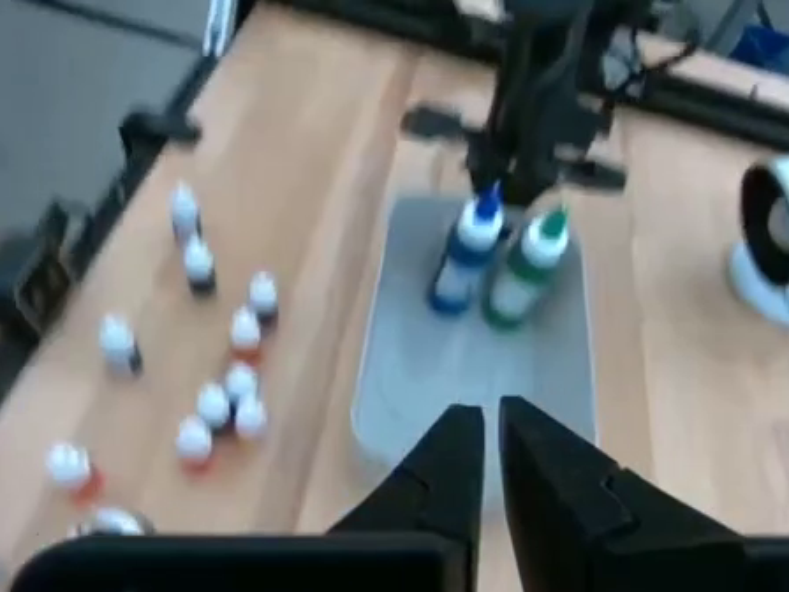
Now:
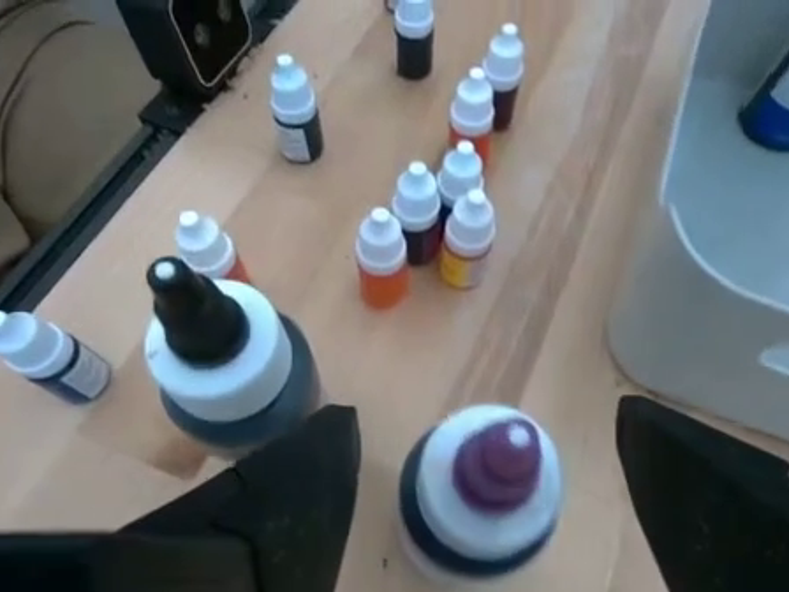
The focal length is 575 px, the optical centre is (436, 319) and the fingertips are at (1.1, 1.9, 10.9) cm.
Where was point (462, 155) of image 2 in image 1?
[240, 372]
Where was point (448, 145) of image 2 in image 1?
[231, 361]
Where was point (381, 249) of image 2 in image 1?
[194, 449]
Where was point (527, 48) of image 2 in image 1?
[279, 278]
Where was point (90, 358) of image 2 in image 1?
out of view
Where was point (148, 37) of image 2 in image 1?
out of view
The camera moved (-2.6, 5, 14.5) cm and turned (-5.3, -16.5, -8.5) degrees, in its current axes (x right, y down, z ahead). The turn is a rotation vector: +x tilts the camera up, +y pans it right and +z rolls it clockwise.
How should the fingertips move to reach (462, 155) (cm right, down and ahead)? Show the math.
Same point in image 1: (240, 372)
Lens distortion: small
Without the rotation = (240, 372) rotated by (5.3, 16.5, 8.5) degrees = (411, 301)
Shift in y = 301 - 155 = 146 px
Pixels from centre = 301 - 319 = -18 px
Depth = (focal length * move down - pixels from centre * move ahead) / shift = (575 * 5 - (-18) * 14.5) / 146 = (2875 - (-261)) / 146 = 3136 / 146 = 21.5 cm
Right of the camera = (x - centre x) * depth / focal length = (462 - 436) * 21.5 / 575 = 1.0 cm
Down from the camera = (y - centre y) * depth / focal length = (155 - 319) * 21.5 / 575 = -6.1 cm
Offset = (right, down, depth) - fingertips = (1.0, -6.1, 21.5) - (1.1, 1.9, 10.9) = (-0.1, -8.0, 10.6) cm
Would closing now pinch that exact spot? no
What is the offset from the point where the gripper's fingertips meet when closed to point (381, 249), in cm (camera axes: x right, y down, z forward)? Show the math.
Same point in image 1: (194, 449)
Lens distortion: small
Without the rotation = (194, 449) rotated by (5.3, 16.5, 8.5) degrees = (363, 364)
Shift in y = 364 - 249 = 115 px
Pixels from centre = 364 - 319 = 45 px
Depth = (focal length * move down - pixels from centre * move ahead) / shift = (575 * 5 - 45 * 14.5) / 115 = (2875 - 652.5) / 115 = 2222.5 / 115 = 19.3 cm
Right of the camera = (x - centre x) * depth / focal length = (381 - 436) * 19.3 / 575 = -1.8 cm
Down from the camera = (y - centre y) * depth / focal length = (249 - 319) * 19.3 / 575 = -2.3 cm
Offset = (right, down, depth) - fingertips = (-1.8, -2.3, 19.3) - (1.1, 1.9, 10.9) = (-2.9, -4.2, 8.4) cm
Would closing now pinch that exact spot? no
